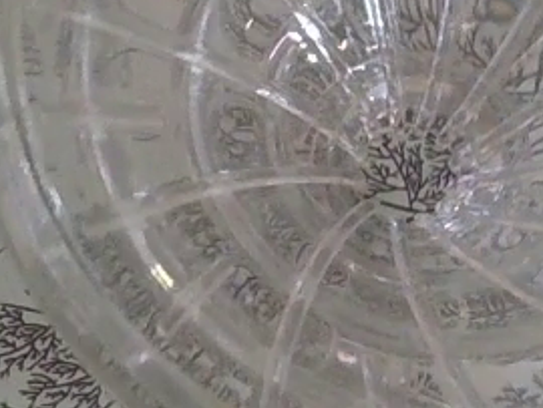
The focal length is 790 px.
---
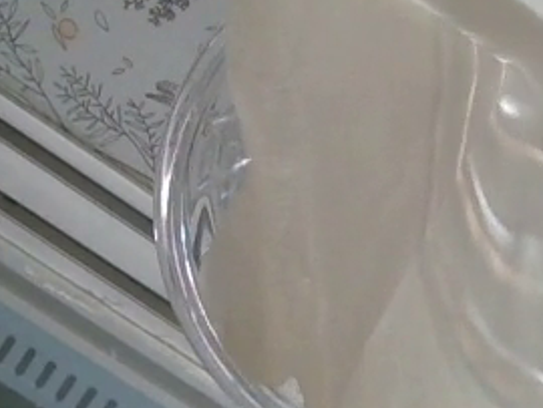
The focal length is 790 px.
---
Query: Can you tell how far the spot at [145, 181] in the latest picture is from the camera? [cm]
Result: 32.3
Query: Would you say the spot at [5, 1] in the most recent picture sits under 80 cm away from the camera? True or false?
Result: True
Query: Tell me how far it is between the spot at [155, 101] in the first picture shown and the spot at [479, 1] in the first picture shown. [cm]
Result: 6.8
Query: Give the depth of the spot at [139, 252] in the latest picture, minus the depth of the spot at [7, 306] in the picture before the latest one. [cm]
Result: 18.2
